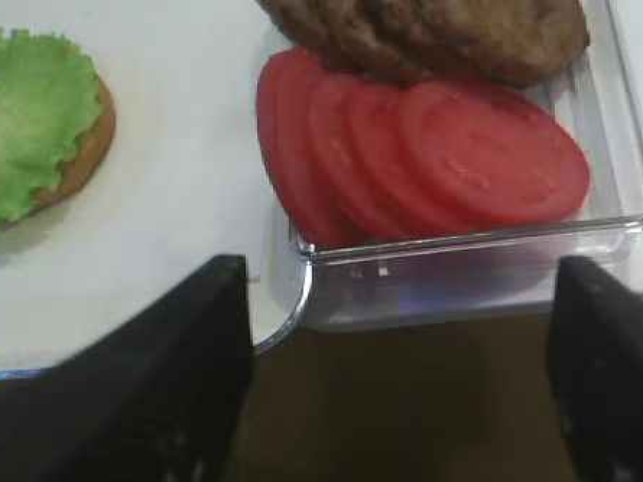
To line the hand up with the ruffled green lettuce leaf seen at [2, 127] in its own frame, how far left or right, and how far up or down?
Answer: left: 19.2 centimetres; down: 4.2 centimetres
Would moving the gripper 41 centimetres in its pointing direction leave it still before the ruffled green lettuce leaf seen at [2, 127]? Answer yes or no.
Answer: no
